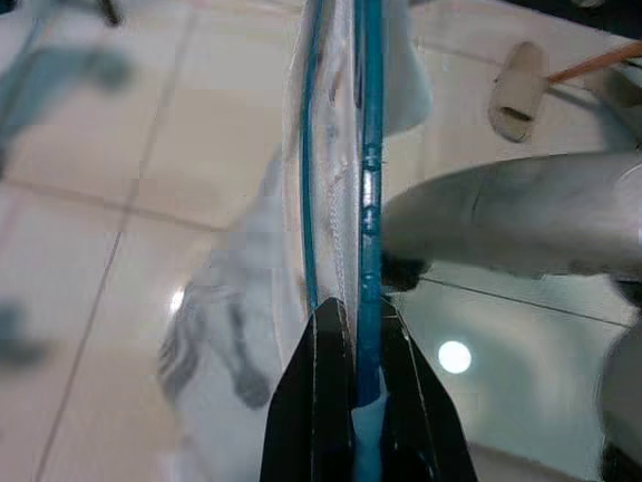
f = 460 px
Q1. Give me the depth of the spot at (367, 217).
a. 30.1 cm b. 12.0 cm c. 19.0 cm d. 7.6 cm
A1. d

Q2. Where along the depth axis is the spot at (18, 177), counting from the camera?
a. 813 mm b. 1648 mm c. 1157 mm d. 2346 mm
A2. a

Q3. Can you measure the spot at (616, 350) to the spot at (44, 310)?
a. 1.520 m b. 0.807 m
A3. b

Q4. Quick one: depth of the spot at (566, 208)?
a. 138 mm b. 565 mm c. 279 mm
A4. c

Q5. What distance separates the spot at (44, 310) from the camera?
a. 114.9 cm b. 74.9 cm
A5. b

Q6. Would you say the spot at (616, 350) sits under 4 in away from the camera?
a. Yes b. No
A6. b

